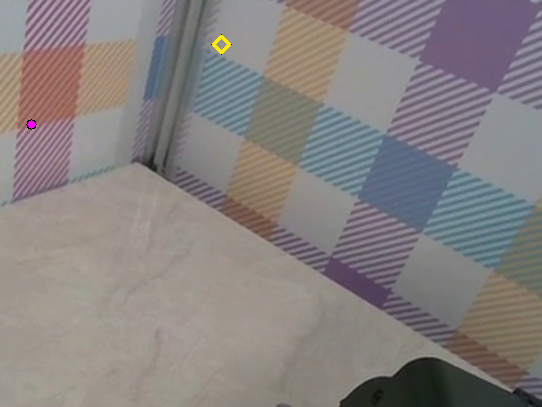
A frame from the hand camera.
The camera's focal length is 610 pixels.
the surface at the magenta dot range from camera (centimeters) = 67
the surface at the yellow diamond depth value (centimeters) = 82
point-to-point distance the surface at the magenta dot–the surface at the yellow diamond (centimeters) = 28
